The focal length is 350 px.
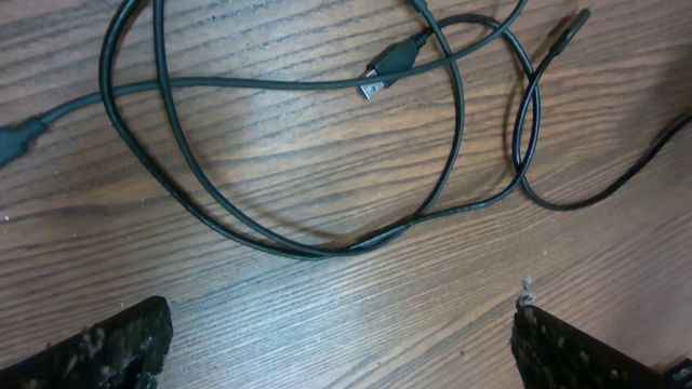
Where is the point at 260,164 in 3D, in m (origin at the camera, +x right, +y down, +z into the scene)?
(-0.048, -0.017, 0.192)

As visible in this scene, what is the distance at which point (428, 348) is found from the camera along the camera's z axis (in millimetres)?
269

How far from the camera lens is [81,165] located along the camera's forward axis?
0.536 feet

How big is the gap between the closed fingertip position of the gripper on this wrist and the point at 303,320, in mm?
140

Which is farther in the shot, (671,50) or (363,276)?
(671,50)

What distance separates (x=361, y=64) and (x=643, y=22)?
0.770ft

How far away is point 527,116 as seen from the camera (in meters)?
0.25

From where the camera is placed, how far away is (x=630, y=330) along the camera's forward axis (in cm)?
36.3

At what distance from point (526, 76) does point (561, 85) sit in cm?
3.5

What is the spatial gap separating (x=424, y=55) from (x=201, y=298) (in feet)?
0.63

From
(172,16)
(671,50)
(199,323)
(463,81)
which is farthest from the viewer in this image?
(671,50)

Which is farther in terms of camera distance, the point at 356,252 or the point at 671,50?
the point at 671,50

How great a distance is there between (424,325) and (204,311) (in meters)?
0.15

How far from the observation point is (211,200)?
0.19 meters

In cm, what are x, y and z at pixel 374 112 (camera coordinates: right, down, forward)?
(1.6, -4.9, 20.8)

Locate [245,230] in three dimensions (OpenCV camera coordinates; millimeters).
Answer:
(-57, 20, 198)

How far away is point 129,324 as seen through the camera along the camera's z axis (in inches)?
3.02

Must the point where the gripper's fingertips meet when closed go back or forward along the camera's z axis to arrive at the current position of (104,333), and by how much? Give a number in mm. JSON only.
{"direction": "back", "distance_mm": 25}

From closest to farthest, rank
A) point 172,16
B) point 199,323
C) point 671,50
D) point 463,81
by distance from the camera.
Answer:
point 172,16 → point 199,323 → point 463,81 → point 671,50

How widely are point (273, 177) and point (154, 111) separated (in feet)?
0.22

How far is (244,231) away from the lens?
0.20 m

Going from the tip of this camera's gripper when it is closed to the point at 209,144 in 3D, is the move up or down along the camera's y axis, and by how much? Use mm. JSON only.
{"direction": "up", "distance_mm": 60}

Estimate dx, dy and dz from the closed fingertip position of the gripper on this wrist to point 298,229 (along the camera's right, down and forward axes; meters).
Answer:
(-0.028, -0.013, 0.114)

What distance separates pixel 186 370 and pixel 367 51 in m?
0.21

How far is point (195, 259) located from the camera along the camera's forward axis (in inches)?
7.56

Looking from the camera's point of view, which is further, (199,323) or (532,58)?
(532,58)

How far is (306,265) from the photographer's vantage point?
0.22 metres
